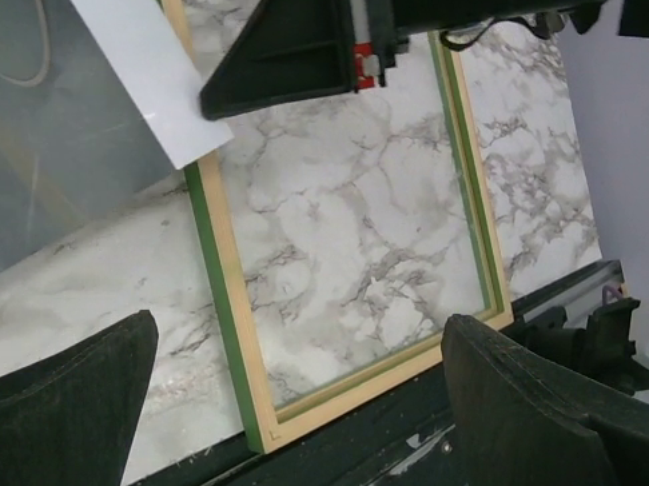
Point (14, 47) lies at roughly 0.240 m from the camera.
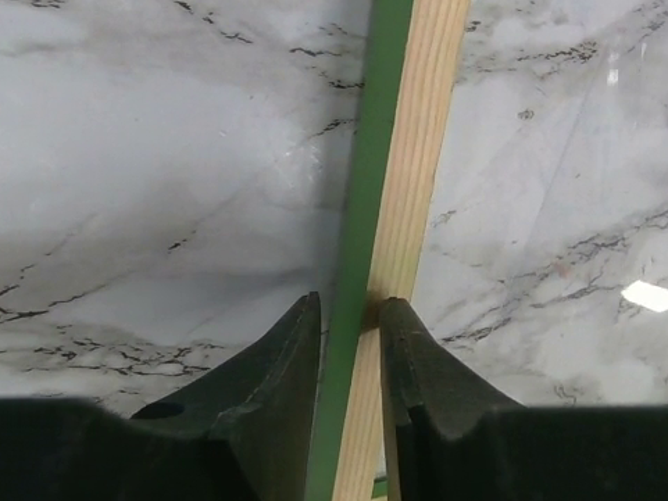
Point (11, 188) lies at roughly 0.130 m from the camera.
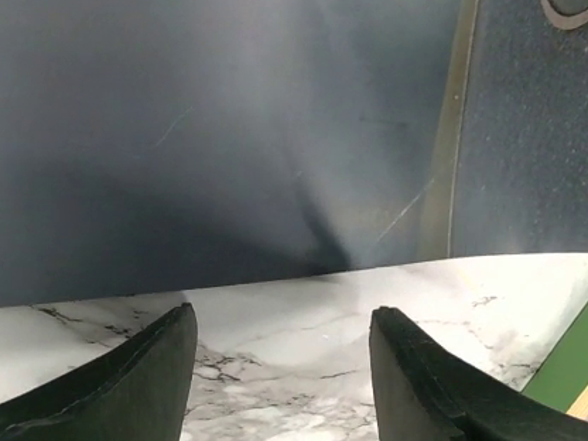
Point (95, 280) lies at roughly 0.137 m from the camera.
